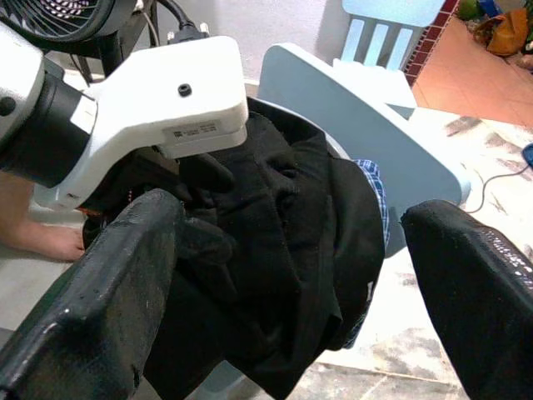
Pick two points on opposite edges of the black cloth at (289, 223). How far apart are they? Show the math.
Physical size ≈ 25.9 cm
Endpoints: (241, 369), (321, 130)
Size in pixels = √((321 − 241)² + (369 − 130)²) = 252 px
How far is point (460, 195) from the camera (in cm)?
34.9
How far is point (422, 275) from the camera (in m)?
0.092
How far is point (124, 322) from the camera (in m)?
0.065
